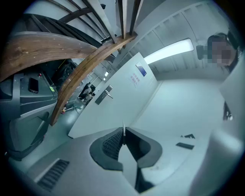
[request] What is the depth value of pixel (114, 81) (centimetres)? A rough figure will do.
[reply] Roughly 87 cm
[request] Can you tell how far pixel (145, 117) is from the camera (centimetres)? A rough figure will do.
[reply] Roughly 102 cm
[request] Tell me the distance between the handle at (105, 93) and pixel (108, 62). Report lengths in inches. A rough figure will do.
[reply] Roughly 113 in
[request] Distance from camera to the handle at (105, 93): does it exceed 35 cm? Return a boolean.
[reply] True
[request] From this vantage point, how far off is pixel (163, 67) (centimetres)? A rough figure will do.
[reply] Roughly 136 cm
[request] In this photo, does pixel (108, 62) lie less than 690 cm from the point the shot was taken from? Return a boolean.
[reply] True
